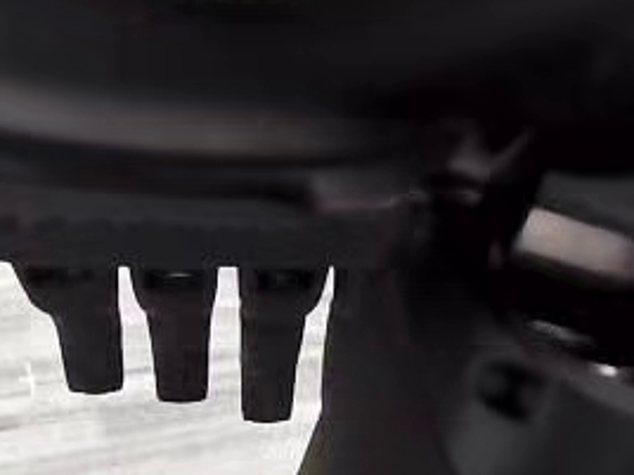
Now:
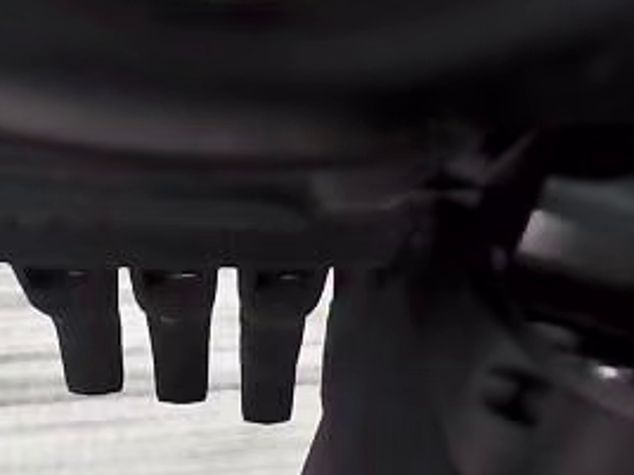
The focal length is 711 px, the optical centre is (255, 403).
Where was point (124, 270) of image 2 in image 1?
on the gripper
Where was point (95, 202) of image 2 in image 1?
on the gripper
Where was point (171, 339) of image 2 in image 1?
on the gripper
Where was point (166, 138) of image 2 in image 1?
on the gripper
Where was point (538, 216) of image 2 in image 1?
on the gripper
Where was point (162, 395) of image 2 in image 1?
on the gripper
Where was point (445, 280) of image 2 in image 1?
on the gripper
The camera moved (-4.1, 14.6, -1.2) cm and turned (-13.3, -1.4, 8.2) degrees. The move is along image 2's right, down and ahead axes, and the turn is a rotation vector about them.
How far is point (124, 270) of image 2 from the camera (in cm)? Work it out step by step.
Match in image 1: it moves with the camera, so can't triangulate
Estimated depth: about 7.4 cm
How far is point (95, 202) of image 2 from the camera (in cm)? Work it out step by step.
Match in image 1: it moves with the camera, so can't triangulate
Estimated depth: about 6.5 cm
